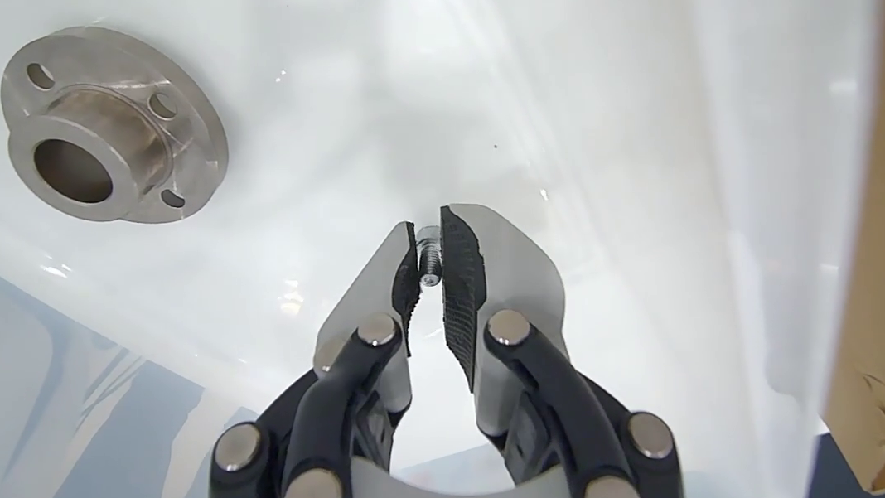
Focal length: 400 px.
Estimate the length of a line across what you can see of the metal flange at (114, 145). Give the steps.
Real size ≈ 4.7 cm
Edge pixels: (114, 31), (114, 219)
Size in pixels = 219 - 31 = 188 px
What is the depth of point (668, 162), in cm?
12.9
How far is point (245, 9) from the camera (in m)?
0.095
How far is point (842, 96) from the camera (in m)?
0.109
